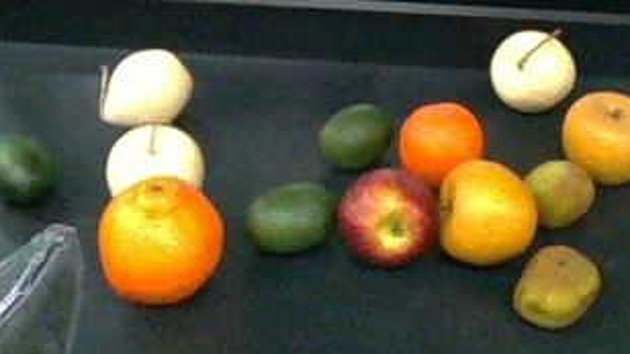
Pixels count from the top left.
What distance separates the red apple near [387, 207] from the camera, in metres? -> 0.663 metres
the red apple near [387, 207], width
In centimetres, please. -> 7.9 centimetres
